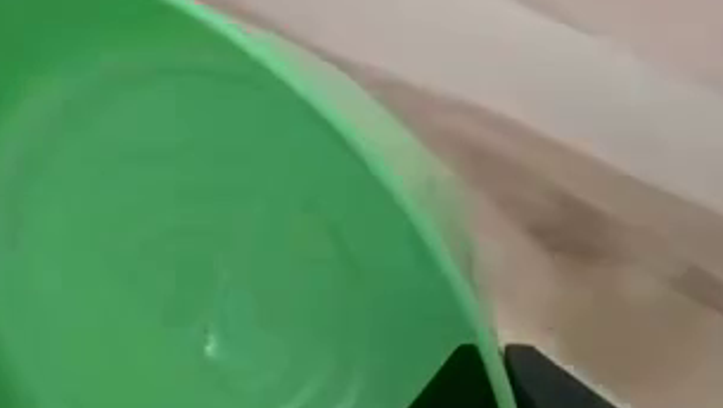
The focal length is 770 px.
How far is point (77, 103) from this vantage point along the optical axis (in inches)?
5.45

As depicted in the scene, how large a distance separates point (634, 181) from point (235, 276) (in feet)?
0.431

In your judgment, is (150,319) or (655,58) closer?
(150,319)

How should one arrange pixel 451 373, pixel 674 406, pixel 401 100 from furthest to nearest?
pixel 401 100 > pixel 674 406 > pixel 451 373

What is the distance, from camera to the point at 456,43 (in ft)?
0.850

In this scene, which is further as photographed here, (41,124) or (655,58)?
(655,58)

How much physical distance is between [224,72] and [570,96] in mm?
135

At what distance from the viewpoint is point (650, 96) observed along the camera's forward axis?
221mm

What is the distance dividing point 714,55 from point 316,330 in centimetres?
14.8

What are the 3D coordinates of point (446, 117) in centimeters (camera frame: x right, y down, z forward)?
(2.9, -2.8, 25.7)

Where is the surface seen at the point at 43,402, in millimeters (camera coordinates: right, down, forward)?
(-60, 38, 151)

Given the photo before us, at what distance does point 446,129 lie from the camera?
256 millimetres

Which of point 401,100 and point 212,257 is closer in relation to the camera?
point 212,257

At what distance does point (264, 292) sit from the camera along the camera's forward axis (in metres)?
0.137

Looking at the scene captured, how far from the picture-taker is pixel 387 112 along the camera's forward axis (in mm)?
269

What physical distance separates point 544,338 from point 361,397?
109mm

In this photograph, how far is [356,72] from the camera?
280mm

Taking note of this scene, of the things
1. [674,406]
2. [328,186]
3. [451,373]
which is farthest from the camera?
[674,406]

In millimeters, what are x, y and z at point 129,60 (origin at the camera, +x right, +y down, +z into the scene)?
(-38, -23, 133)

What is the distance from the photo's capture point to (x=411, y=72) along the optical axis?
267 mm

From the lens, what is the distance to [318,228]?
5.15 inches

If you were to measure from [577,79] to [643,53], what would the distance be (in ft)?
0.069

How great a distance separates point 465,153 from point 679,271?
78 mm
